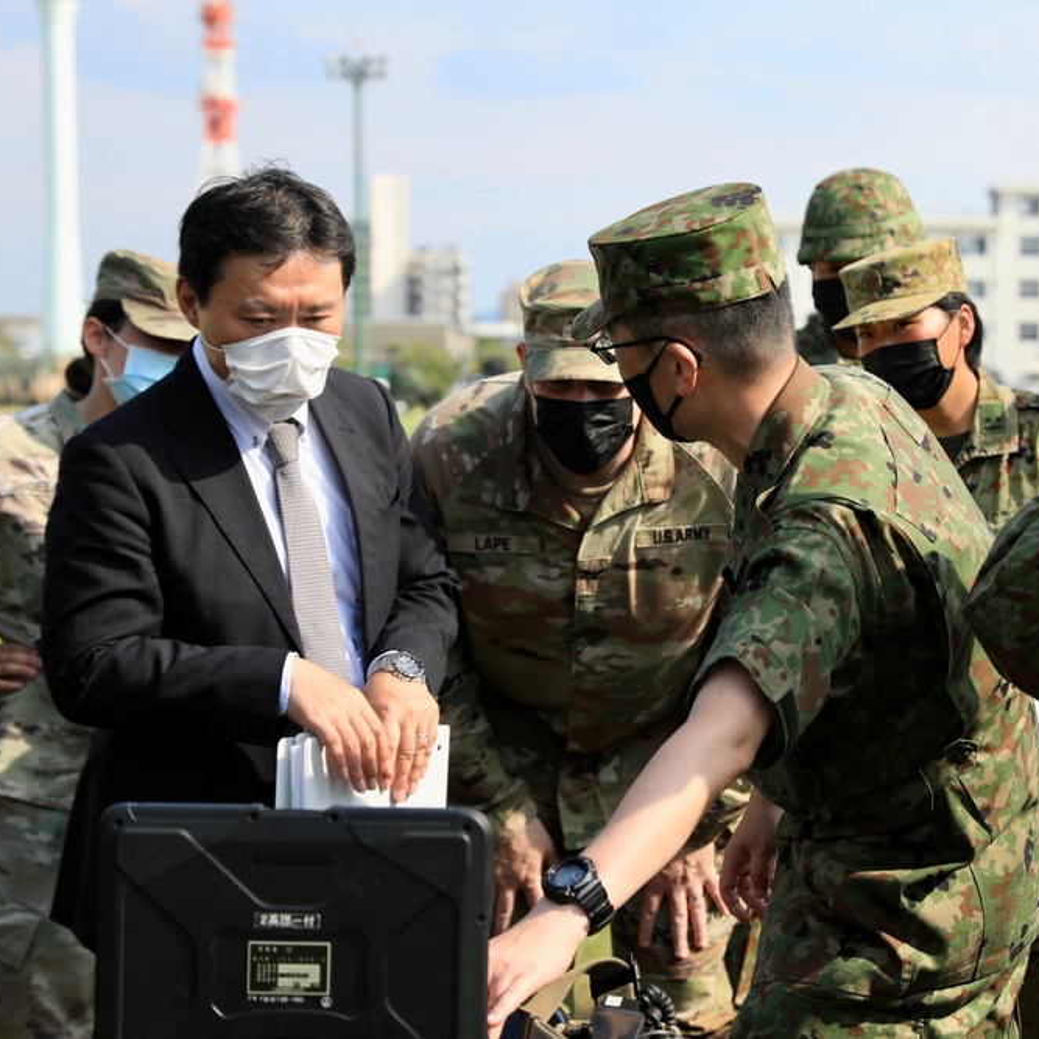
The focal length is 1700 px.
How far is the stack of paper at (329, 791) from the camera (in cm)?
306.4
